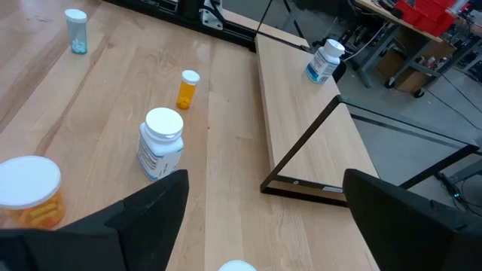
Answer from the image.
**With a gradient filter shading the upper part of the frame, which of the white bottle @ [161, 144] or the small orange bottle @ [191, 77] receives heavier shading?**
the small orange bottle

**If this photo were flipped vertically, which side would the white bottle @ [161, 144] be on, right or left?**
left

**To push the white bottle @ [161, 144] away from the gripper, which side of it should your hand go on, right or left, as seen from the camera?**
right

**If the only one of the white cap @ [28, 172] and the small orange bottle @ [191, 77] left unmoved is the one nearest the lens, is the small orange bottle @ [191, 77] left unmoved?**
no

**In a depth map coloured red for near and blue for far, would the small orange bottle @ [191, 77] be redder than the white cap @ [28, 172]?**
no

**Relative to the white cap @ [28, 172], is the camera's pointing error a rightward one?**
yes

